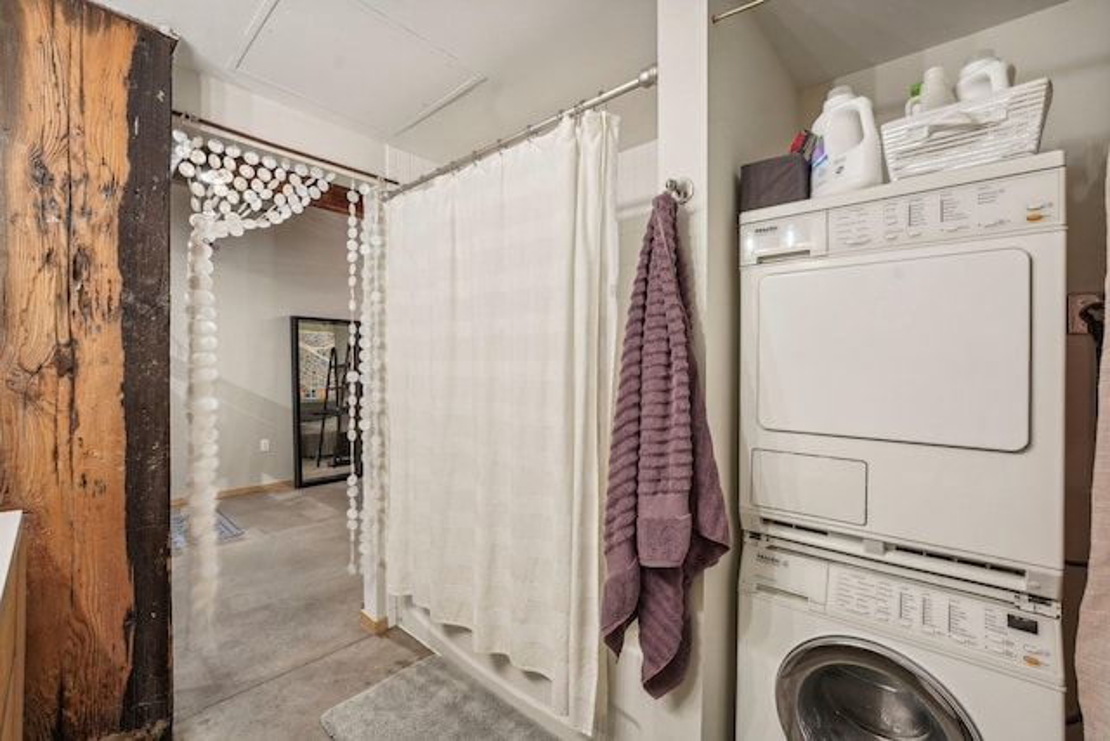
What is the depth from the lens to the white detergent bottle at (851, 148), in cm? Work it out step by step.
Edge pixels: (845, 85), (845, 192)
Physical size across the line of sight ≈ 28.3 cm
Apparent size = 192 - 85 = 107 px
Focal length ≈ 460 px
Depth = focal length * physical size / apparent size = 460 * 28.3 / 107 = 121.7 cm
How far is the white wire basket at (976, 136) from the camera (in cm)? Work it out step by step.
Edge pixels: (884, 155), (1049, 108)
Physical size across the line of sight ≈ 37.9 cm
Apparent size = sqrt((1049 - 884)^2 + (155 - 108)^2) = 172 px
Depth = focal length * physical size / apparent size = 460 * 37.9 / 172 = 101.4 cm
